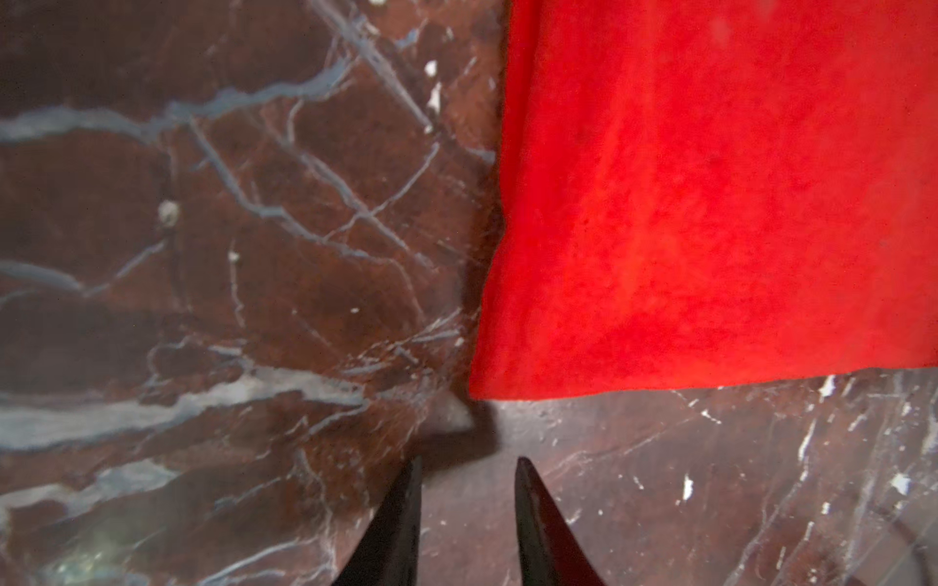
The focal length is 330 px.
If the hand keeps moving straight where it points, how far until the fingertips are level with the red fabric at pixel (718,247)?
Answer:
1.3 inches forward.
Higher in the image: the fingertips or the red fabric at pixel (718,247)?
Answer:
The red fabric at pixel (718,247) is higher in the image.
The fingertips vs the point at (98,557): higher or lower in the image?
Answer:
The fingertips are higher in the image.
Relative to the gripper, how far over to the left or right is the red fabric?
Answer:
It's 3.1 inches right.
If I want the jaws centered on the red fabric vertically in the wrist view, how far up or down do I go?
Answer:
Target offset 2.1 inches up.
